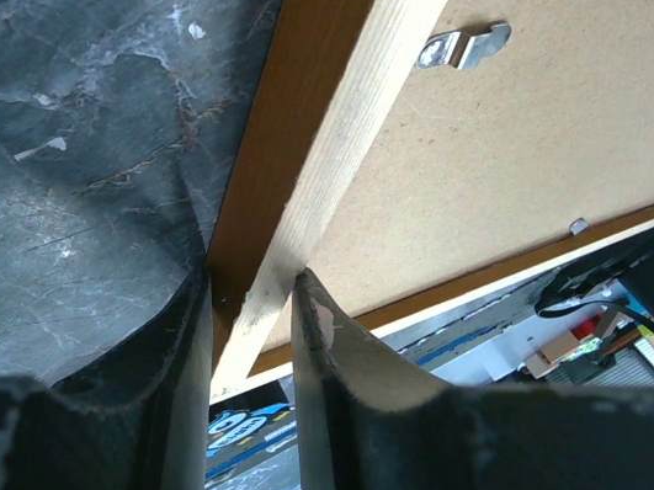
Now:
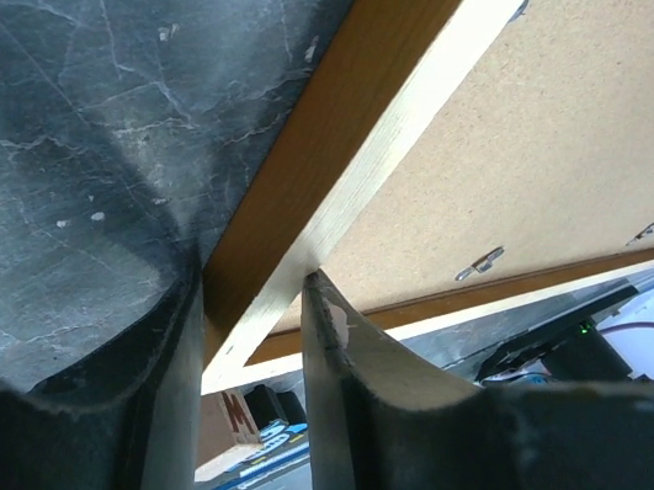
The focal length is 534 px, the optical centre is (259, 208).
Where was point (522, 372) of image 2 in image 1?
[597, 295]
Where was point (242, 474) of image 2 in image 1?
[263, 439]
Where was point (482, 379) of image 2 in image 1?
[541, 310]
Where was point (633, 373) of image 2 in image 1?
out of view
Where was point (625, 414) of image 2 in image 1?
on the gripper
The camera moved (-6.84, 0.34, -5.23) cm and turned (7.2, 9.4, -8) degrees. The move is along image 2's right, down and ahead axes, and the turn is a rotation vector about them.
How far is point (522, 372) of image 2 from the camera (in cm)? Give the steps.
Match in image 1: (597, 295)
Lens distortion: small
With the camera's turn undone = (597, 295) rotated by (-7.2, -9.4, 8) degrees = (475, 394)
Parallax in x = 475 − 522 = -47 px
Pixels from centre = 475 − 259 = 216 px
Depth = (focal length × move right − pixels from centre × move ahead) ÷ parallax = (534 × (-6.84) − 216 × (-5.23)) ÷ (-47) = (-3652.56 − (-1129.68)) ÷ (-47) = -2522.88 ÷ (-47) = 53.7 cm
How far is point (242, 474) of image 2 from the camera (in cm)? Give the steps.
Match in image 1: (263, 439)
Lens distortion: small
With the camera's turn undone = (263, 439) rotated by (-7.2, -9.4, 8) degrees = (132, 520)
Parallax in x = 132 − 242 = -110 px
Pixels from centre = 132 − 259 = -127 px
Depth = (focal length × move right − pixels from centre × move ahead) ÷ parallax = (534 × (-6.84) − (-127) × (-5.23)) ÷ (-110) = (-3652.56 − 664.21) ÷ (-110) = -4316.77 ÷ (-110) = 39.2 cm
